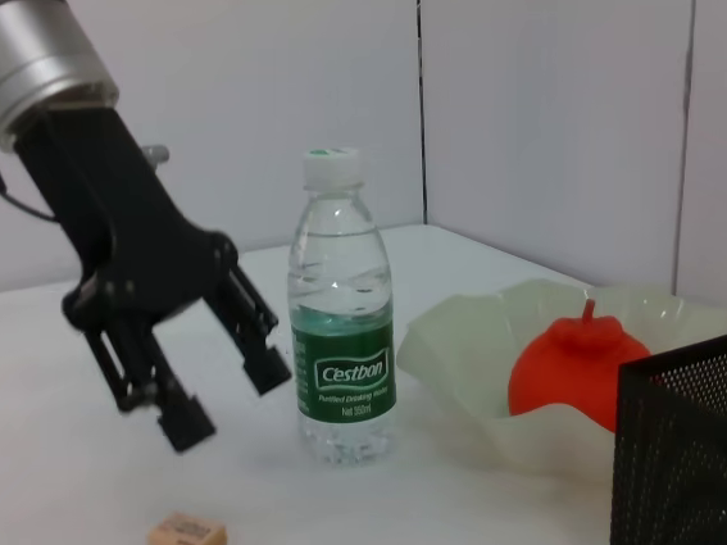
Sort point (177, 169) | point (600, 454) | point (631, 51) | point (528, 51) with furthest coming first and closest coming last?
point (177, 169) > point (528, 51) > point (631, 51) > point (600, 454)

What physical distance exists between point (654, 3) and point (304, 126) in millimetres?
425

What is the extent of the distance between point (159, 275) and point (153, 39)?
0.57 metres

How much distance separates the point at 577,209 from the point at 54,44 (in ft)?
1.79

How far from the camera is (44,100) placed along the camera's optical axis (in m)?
0.33

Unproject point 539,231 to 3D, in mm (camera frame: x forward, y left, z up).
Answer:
(820, -186, 43)

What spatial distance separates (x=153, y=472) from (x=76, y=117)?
218 mm

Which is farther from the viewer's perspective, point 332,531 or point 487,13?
point 487,13

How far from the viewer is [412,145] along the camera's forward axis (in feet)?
3.24

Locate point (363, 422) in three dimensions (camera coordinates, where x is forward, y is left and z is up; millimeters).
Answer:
(441, 0, -85)

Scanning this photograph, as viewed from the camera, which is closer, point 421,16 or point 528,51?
point 528,51

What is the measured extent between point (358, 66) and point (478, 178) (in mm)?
199

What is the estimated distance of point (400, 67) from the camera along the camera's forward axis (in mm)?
952

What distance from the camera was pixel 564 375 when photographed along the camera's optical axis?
43.5cm

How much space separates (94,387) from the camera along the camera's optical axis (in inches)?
22.64

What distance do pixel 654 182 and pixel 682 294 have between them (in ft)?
0.32

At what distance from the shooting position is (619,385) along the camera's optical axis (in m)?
0.30

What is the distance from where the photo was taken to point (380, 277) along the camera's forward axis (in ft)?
1.42

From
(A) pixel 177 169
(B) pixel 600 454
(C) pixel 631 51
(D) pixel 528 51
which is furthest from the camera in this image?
(A) pixel 177 169

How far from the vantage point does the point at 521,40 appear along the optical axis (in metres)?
0.79

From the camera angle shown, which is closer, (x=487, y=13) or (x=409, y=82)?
(x=487, y=13)

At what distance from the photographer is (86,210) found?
33.4 centimetres

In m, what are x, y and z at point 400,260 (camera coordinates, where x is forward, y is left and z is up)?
(0.855, -0.041, 0.013)
